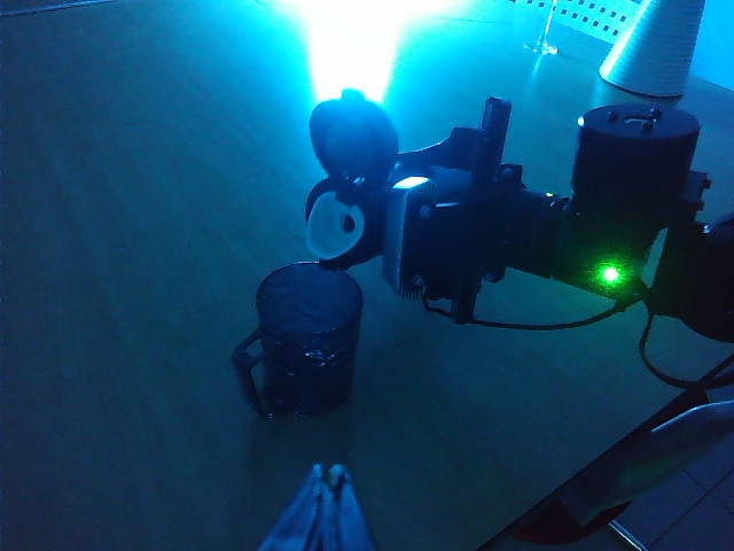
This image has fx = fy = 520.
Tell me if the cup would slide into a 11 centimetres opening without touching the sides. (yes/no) yes
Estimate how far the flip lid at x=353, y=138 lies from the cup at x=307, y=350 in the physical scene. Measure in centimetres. 14.8
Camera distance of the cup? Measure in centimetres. 36.5
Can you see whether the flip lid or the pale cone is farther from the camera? pale cone
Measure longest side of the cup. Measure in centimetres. 12.1
